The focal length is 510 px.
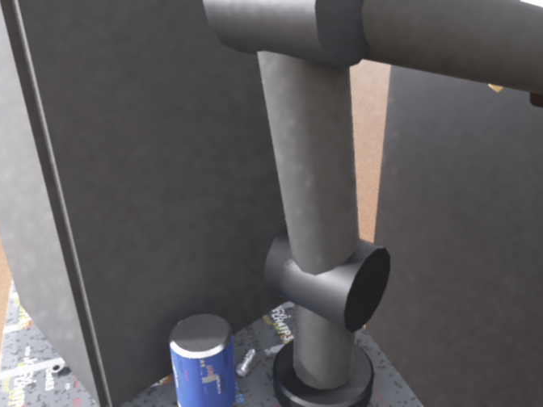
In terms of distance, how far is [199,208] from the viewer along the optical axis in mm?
620

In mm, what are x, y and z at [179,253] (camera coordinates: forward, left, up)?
(623, 112, -62)

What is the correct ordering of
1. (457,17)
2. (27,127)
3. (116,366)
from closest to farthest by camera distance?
(457,17) → (27,127) → (116,366)

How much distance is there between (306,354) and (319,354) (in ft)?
0.057

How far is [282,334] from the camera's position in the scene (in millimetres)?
753

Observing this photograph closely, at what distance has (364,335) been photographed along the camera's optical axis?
748mm

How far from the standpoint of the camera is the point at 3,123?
531 millimetres

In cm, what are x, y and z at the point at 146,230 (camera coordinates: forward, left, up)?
(57.6, 14.2, -3.1)

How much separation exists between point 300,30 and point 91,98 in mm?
231

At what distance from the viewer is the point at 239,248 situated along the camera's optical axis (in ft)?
2.278

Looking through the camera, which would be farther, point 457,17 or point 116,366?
point 116,366

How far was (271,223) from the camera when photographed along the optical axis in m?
0.722

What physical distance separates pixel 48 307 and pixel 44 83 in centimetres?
34.0

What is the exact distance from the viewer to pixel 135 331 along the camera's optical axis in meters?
0.616

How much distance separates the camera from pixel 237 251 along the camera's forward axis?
693 mm

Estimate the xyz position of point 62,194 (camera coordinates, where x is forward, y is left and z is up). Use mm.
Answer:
(493, 202, 9)

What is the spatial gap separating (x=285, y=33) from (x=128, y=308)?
384 mm

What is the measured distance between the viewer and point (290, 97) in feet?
1.345

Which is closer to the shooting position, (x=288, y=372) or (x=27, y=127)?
(x=27, y=127)

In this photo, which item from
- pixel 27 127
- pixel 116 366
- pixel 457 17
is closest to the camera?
pixel 457 17

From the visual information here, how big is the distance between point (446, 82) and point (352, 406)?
0.642m

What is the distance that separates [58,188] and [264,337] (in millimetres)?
384
